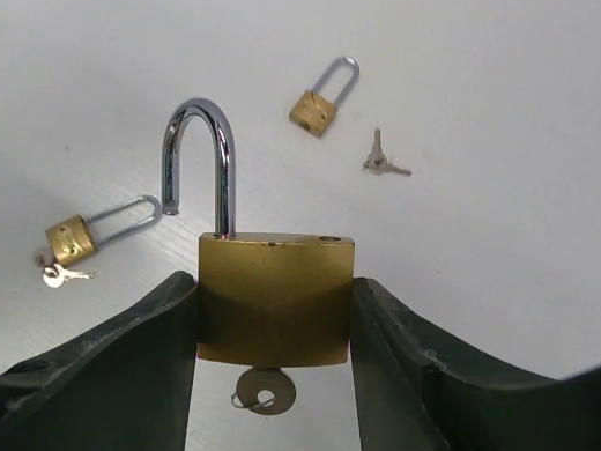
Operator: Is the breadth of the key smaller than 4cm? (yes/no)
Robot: Yes.
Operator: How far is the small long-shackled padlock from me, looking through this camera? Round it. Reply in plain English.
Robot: Maybe 36cm.
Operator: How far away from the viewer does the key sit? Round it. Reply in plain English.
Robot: Somewhere near 15cm.
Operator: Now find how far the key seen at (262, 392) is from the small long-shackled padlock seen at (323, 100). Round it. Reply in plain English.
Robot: ~26cm
